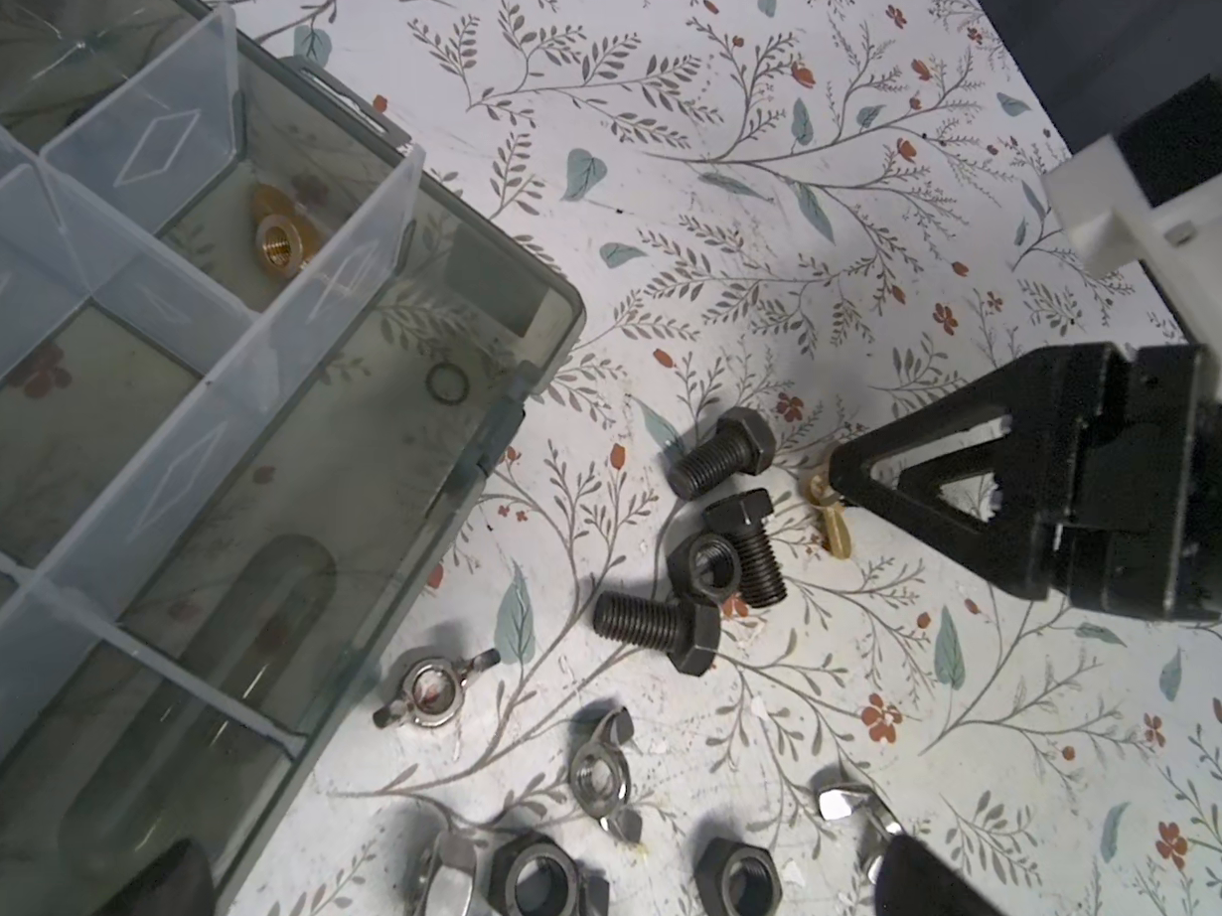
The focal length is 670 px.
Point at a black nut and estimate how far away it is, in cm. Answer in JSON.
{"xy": [737, 880], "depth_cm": 21.7}
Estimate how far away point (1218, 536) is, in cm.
16.8
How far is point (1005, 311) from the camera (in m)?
0.370
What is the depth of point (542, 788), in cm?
21.1
